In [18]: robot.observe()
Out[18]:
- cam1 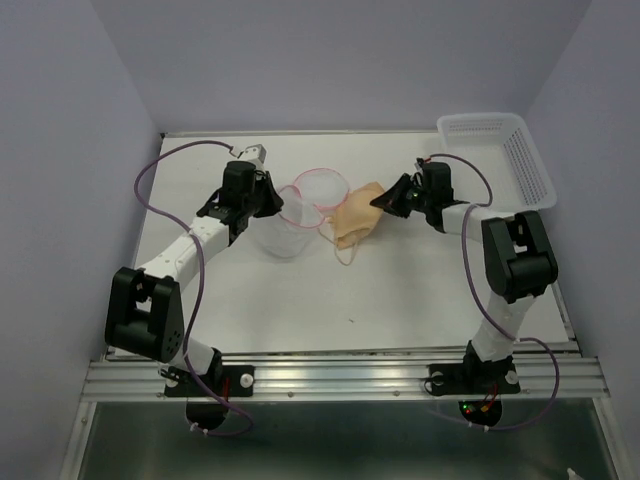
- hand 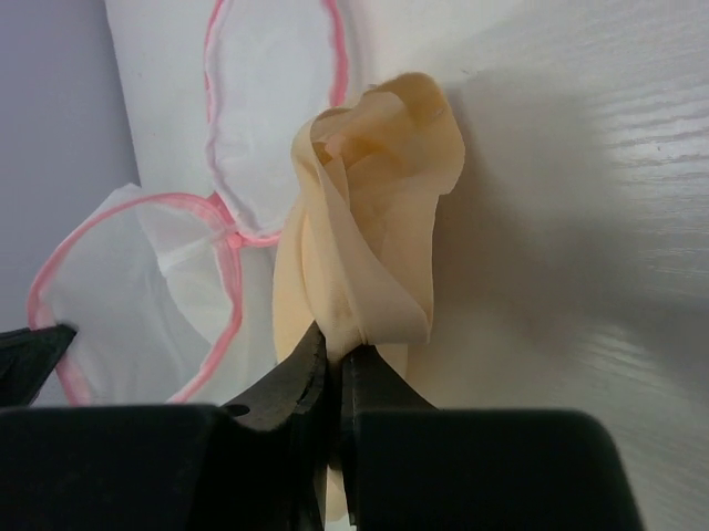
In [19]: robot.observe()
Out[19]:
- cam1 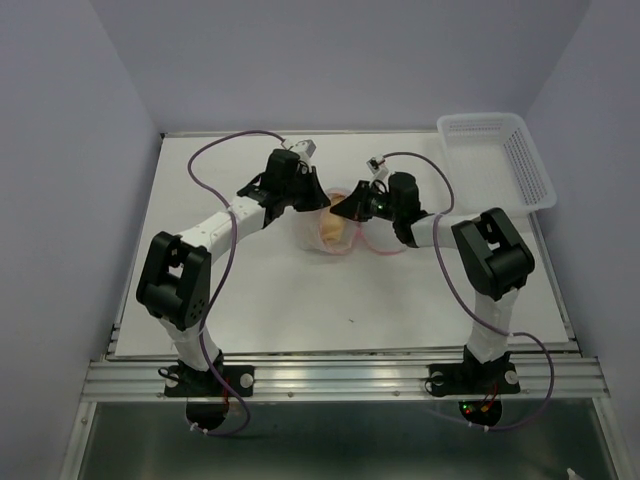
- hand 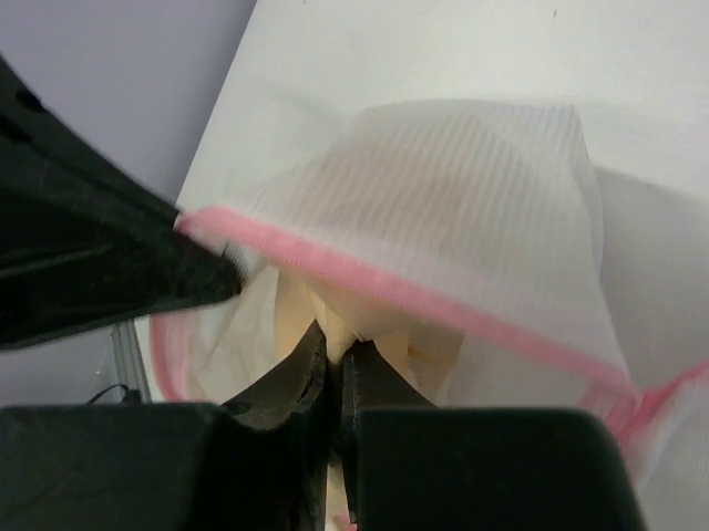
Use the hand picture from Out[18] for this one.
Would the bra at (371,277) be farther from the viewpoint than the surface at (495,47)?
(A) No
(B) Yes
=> A
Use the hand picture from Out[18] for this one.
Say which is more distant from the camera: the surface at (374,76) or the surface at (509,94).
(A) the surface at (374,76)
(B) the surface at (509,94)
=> A
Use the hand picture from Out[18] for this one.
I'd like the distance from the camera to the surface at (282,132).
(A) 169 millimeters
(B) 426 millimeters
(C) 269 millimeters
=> C
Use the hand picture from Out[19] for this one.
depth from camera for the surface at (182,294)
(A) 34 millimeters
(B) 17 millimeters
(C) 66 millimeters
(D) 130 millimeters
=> D
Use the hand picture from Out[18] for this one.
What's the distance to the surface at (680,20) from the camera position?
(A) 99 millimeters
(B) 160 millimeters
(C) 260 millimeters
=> A
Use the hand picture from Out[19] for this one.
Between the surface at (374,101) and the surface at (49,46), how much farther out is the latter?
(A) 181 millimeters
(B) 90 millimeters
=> A
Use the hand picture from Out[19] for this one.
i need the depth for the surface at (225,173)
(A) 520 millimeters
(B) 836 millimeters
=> A
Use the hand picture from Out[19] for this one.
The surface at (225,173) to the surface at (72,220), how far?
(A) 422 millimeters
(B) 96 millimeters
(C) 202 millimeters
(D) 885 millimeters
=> A
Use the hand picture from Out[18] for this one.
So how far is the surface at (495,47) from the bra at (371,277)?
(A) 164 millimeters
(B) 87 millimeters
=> B
